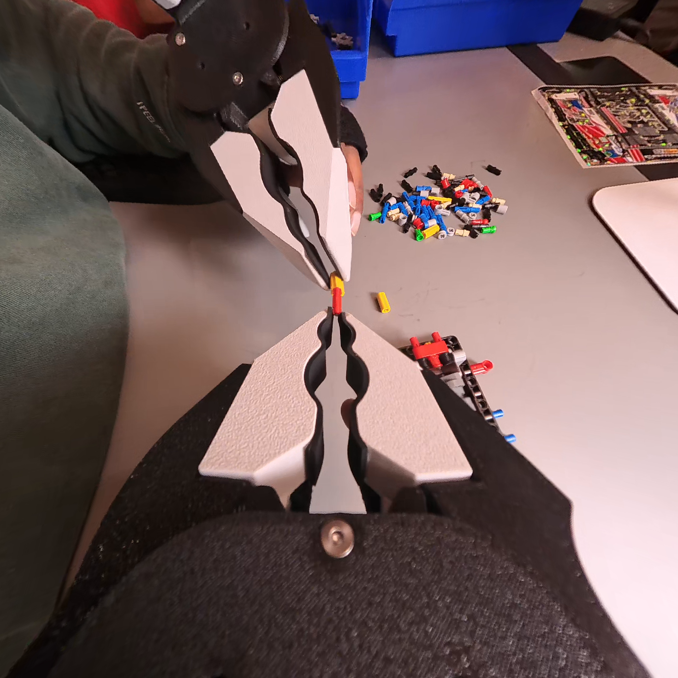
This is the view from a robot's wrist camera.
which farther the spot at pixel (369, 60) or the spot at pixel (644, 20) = the spot at pixel (644, 20)
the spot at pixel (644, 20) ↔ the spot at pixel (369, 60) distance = 228cm
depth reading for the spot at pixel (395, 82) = 40cm
